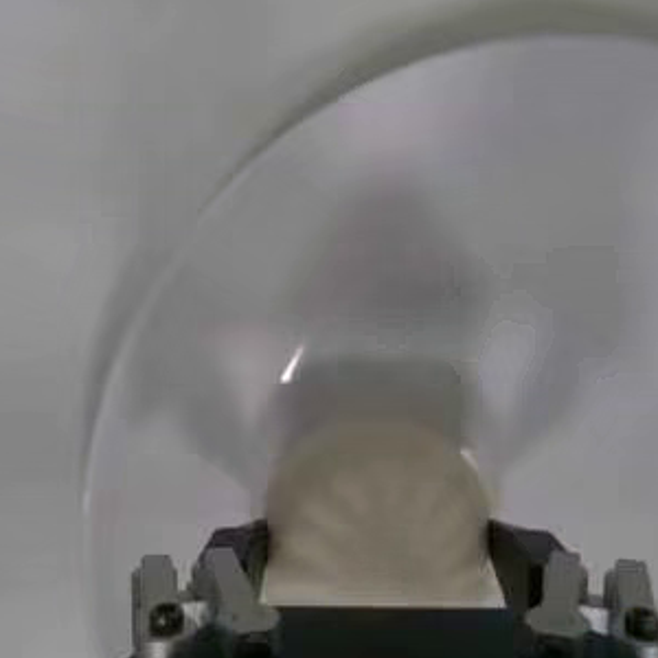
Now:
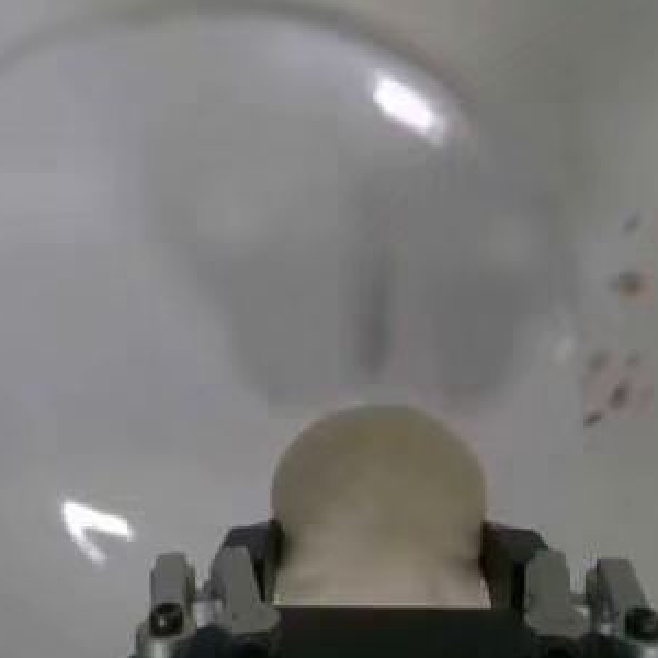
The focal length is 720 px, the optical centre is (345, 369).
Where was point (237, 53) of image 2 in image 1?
[555, 100]
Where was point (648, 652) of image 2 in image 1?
on the gripper
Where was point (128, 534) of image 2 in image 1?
out of view
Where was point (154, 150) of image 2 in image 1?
[447, 233]
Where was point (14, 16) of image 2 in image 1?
[260, 70]
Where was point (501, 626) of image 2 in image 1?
on the gripper
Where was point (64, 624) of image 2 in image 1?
out of view
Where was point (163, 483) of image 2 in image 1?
hidden
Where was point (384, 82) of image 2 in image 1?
out of view
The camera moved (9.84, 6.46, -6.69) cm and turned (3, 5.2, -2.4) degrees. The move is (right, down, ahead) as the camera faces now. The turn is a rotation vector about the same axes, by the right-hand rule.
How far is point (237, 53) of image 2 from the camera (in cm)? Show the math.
Match in image 1: (555, 100)
Lens distortion: small
With the camera's turn undone = (555, 100) rotated by (-3, -5.2, 2.4) degrees = (493, 155)
Disparity in x = 493 - 237 = 256 px
Pixels from centre = 493 - 345 = 148 px
Depth = (focal length * move right - pixels from centre * move ahead) / disparity = (720 * 9.84 - 148 * (-6.69)) / 256 = (7084.8 - (-990.12)) / 256 = 8074.92 / 256 = 31.5 cm
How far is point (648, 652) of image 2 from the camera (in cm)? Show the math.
Match in image 1: it moves with the camera, so can't triangulate
Depth ≈ 14.4 cm
